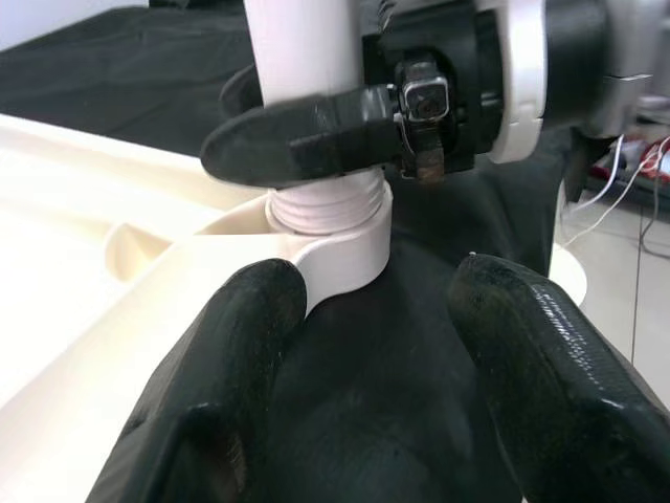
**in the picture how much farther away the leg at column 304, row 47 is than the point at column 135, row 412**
5.6 centimetres

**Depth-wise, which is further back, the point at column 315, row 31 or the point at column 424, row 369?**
the point at column 424, row 369

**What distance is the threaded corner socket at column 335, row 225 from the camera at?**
15.9 centimetres

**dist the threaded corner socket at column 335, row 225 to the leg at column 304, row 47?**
6.3 centimetres

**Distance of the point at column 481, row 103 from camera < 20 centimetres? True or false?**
true

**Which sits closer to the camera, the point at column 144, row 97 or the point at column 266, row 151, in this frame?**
the point at column 266, row 151

